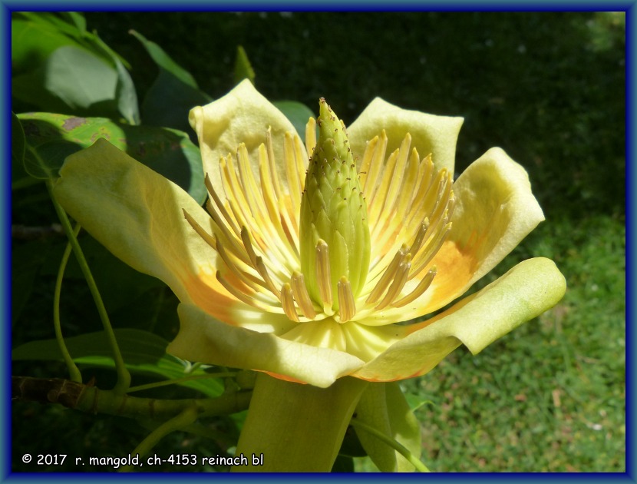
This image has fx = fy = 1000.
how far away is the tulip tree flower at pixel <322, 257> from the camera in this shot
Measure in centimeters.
Approximately 15.5 cm.
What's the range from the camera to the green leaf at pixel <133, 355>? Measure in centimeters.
Approximately 17.2 cm.
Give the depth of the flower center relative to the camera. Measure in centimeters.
Approximately 16.0 cm.
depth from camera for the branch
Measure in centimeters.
Approximately 15.4 cm.
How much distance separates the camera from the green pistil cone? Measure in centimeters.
Approximately 15.9 cm.
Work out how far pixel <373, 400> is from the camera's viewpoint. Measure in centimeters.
Approximately 16.2 cm.
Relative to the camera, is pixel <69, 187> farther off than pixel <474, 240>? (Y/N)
N.
